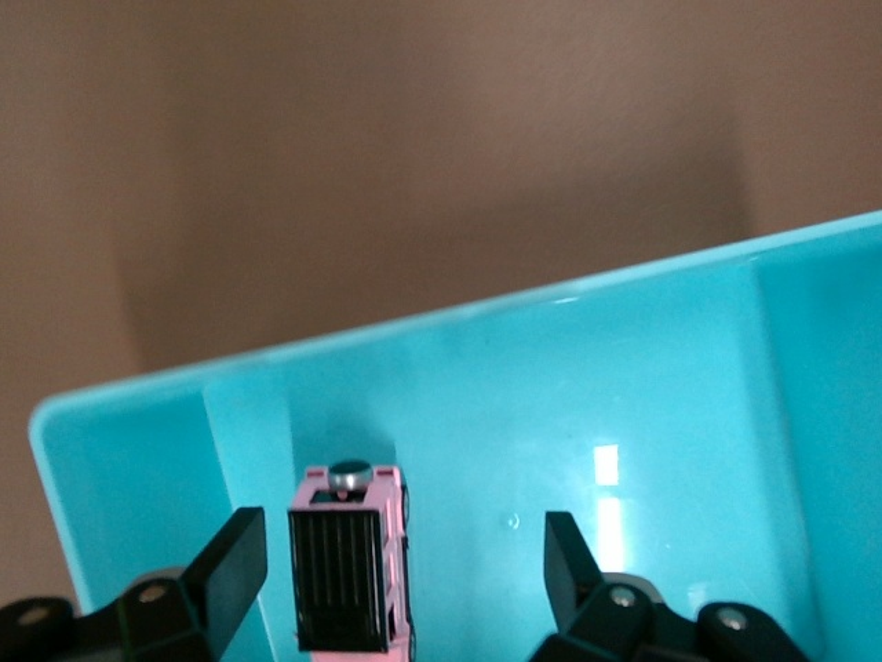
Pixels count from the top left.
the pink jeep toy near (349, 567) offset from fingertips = 30 mm to the left, 51 mm down, 64 mm forward
